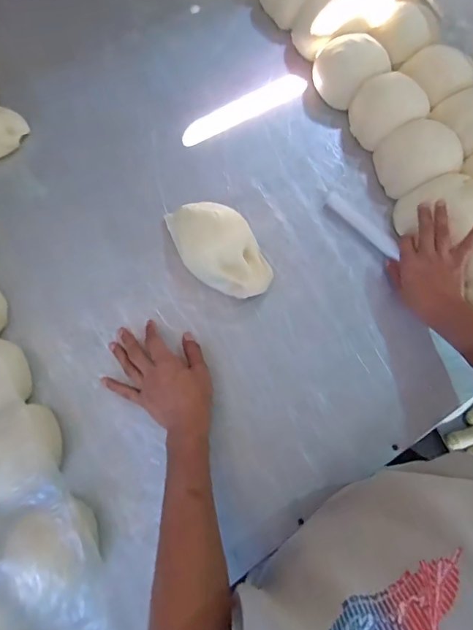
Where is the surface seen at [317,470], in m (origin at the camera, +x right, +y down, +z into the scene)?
(0.101, 0.187, 0.519)

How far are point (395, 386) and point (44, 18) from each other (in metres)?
0.84

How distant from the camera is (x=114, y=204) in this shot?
0.61 metres

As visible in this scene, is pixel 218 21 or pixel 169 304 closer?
pixel 169 304

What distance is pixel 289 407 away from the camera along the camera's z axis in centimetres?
53.8

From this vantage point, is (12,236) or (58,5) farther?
(58,5)

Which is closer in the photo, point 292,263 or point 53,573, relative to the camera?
point 53,573

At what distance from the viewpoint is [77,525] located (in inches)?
18.45

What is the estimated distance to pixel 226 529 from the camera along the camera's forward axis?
504 millimetres

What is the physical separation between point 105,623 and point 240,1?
2.967 feet

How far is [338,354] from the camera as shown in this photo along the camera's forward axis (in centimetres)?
54.7

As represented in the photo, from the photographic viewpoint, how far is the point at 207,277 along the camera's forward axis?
55.0cm

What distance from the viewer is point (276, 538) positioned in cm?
49.5

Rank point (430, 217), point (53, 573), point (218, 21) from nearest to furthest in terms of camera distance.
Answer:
point (53, 573) → point (430, 217) → point (218, 21)

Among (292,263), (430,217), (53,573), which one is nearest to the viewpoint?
(53,573)

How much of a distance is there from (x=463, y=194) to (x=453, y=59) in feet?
0.76

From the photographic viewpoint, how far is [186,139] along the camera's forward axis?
628mm

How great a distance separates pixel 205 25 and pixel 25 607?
0.85 meters

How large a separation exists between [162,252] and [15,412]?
0.26m

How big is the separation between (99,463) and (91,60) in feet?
2.11

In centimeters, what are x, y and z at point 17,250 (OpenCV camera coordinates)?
(-31.1, -9.6, 59.1)

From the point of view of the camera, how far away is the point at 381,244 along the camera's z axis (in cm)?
57.1

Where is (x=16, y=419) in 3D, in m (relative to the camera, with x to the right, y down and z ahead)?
(-0.243, 0.113, 0.485)
